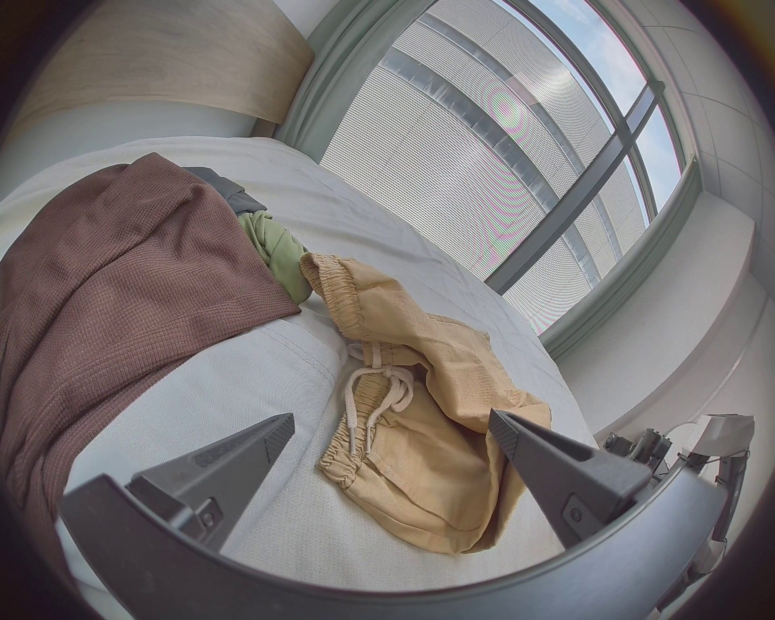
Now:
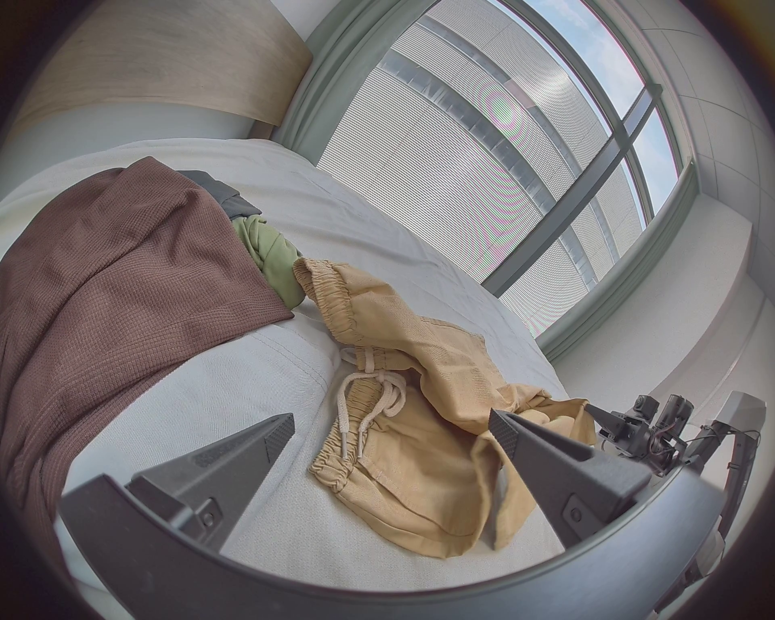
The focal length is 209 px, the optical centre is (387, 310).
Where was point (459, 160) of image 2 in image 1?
[462, 157]
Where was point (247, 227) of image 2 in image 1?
[253, 222]
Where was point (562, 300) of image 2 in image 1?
[565, 298]
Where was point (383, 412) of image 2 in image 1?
[390, 407]
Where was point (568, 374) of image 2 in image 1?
[572, 372]
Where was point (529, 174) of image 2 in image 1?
[532, 172]
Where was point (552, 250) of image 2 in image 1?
[555, 247]
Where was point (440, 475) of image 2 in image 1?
[447, 471]
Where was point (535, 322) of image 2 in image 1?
[538, 320]
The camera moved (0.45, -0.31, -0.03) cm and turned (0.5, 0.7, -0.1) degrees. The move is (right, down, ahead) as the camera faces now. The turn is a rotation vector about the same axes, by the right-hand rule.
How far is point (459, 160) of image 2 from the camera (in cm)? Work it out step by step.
Match in image 1: (462, 157)
Lens distortion: too large to triangulate
Estimated depth: about 95.8 cm
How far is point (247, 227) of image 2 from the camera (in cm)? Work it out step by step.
Match in image 1: (253, 222)
Lens distortion: too large to triangulate
Estimated depth: about 18.9 cm
